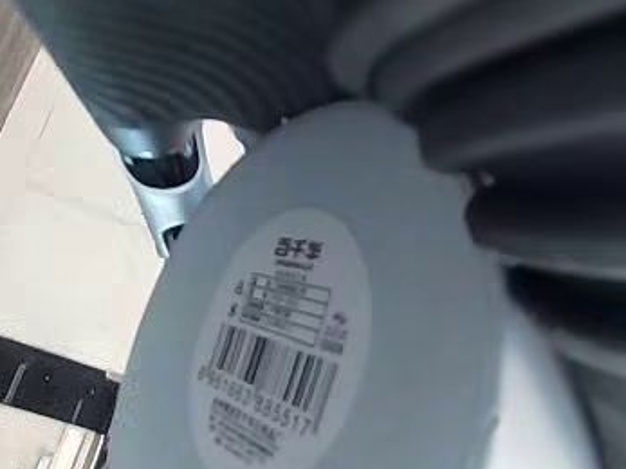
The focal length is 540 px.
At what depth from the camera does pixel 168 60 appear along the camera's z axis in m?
0.090

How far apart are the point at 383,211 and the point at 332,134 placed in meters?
0.017

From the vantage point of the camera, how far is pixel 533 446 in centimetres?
5.6

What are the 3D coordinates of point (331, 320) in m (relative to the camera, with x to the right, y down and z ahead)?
(0.002, 0.012, 0.075)

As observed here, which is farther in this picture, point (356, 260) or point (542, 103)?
point (356, 260)

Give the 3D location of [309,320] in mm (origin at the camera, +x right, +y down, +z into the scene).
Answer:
(-1, 12, 78)

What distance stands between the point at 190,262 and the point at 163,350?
1.7cm

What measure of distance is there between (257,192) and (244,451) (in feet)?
0.136

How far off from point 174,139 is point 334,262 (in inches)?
2.04

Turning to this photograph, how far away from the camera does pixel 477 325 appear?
5.8 cm

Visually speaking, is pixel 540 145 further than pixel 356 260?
No

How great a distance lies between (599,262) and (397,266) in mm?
26

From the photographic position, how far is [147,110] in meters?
0.103

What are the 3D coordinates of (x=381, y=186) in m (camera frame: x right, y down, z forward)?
(0.009, -0.006, 0.074)

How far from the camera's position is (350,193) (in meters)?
0.078

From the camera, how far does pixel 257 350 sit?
0.084 meters

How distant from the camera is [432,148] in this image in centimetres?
6.3

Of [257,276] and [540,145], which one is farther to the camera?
[257,276]

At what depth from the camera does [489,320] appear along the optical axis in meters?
0.057

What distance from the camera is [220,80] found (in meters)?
0.092
